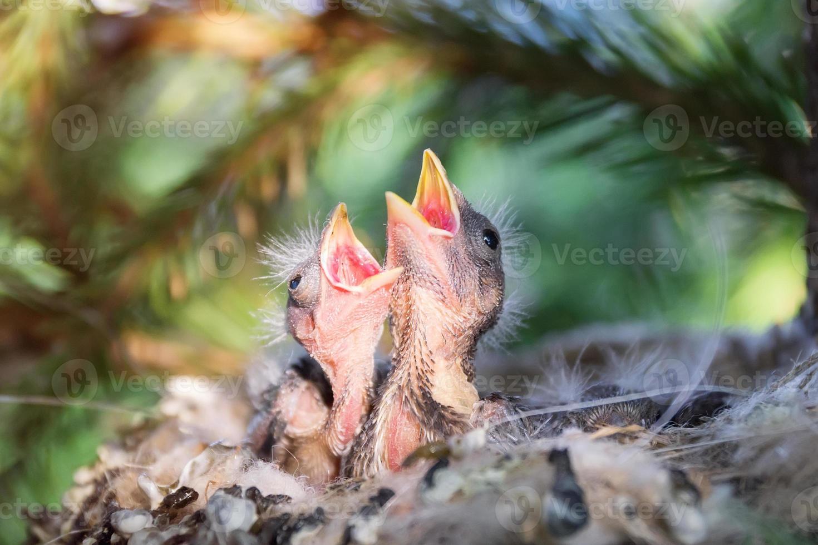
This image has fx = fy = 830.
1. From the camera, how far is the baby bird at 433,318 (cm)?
Roughly 10.4 centimeters.
